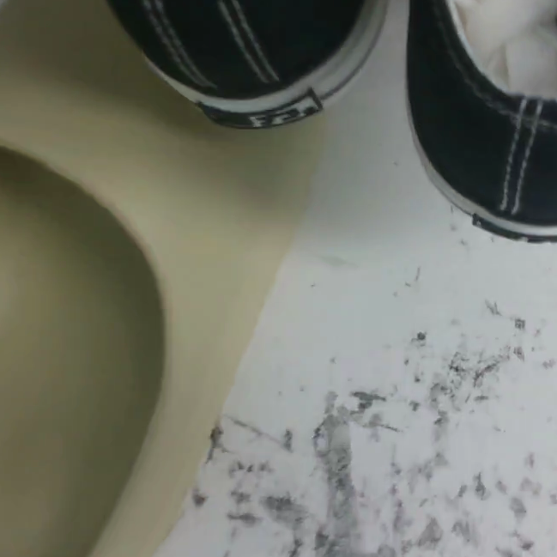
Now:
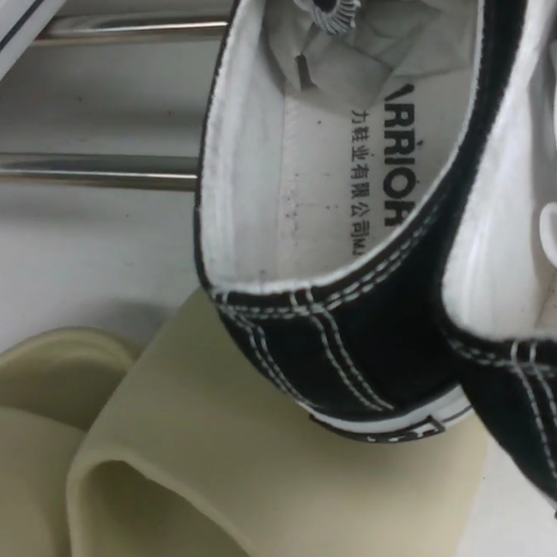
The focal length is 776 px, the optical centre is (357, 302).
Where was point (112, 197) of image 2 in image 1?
out of view
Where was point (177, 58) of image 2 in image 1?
out of view
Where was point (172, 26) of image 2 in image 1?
out of view
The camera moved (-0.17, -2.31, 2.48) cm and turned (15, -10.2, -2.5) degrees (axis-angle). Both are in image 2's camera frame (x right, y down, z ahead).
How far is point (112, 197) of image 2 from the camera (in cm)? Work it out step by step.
In image 1: out of view, so can't triangulate
Depth ≈ 34.6 cm
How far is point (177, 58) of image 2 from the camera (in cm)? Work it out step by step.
In image 1: out of view, so can't triangulate
Depth ≈ 35.7 cm
